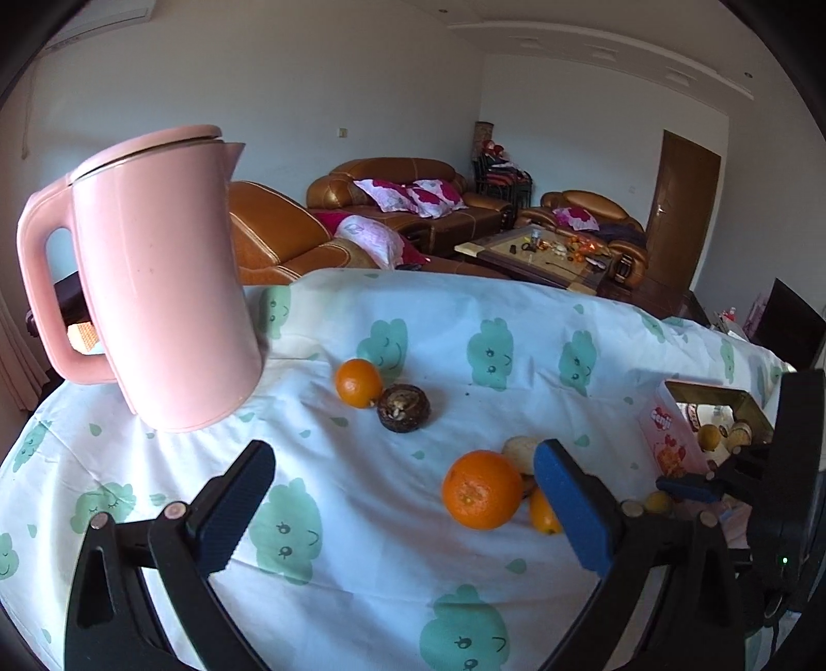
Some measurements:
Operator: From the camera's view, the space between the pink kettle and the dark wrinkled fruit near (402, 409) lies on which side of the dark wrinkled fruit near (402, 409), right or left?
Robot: left
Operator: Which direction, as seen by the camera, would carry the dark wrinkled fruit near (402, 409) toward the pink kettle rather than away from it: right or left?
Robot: left
